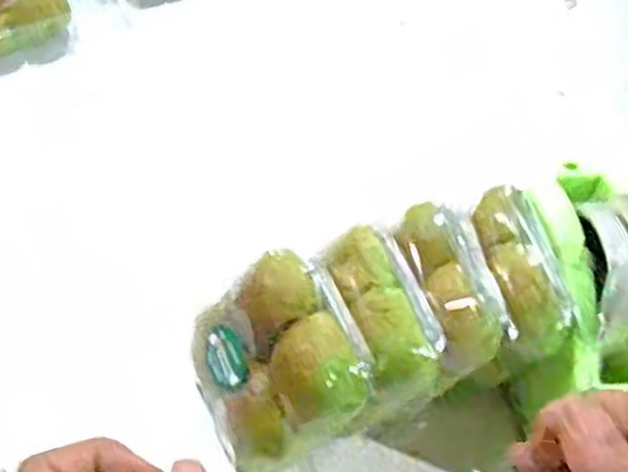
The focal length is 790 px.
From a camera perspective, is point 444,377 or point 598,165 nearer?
point 444,377

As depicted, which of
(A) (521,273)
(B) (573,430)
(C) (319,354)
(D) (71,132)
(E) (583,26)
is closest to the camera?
(B) (573,430)

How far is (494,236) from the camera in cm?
46.1

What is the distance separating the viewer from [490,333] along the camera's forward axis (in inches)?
16.81

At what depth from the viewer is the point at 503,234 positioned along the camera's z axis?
46.0 centimetres

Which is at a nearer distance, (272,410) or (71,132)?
(272,410)

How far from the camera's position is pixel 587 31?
0.774m

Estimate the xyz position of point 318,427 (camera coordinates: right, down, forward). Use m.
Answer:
(0.002, 0.098, 0.408)

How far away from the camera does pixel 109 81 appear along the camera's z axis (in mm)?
649

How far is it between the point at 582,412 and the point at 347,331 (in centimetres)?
14.9

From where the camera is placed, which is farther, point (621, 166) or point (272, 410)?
point (621, 166)

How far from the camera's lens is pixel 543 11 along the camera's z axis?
773mm

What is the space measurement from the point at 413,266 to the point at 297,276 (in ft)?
0.226

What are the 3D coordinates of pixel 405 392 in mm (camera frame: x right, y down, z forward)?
(47, 81, 413)

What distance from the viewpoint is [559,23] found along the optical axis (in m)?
0.772

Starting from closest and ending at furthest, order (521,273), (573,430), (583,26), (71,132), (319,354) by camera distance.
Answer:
(573,430), (319,354), (521,273), (71,132), (583,26)

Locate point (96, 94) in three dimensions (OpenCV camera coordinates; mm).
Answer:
(-180, -117, 641)

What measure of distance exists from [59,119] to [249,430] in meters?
0.331

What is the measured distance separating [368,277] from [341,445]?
10.7 cm

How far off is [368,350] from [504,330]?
7.7 centimetres

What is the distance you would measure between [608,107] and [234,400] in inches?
18.19

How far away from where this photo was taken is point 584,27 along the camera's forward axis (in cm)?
77.7

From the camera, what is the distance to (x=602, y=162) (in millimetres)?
672
